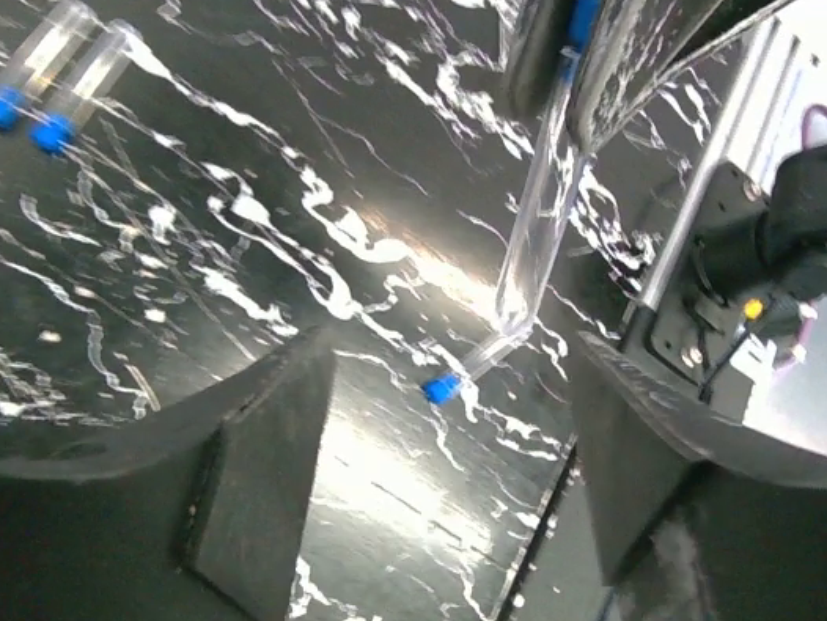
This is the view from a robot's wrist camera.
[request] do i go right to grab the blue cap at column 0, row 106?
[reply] No.
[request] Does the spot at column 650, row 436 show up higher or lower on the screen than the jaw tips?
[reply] Lower.
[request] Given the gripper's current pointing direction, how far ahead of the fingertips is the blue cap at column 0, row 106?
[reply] 7.2 inches.
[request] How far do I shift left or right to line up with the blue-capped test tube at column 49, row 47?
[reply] Left: 9.0 inches.
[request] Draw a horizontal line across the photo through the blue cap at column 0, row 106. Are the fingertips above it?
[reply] No.
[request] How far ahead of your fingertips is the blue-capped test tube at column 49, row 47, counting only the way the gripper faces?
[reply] 9.1 inches.
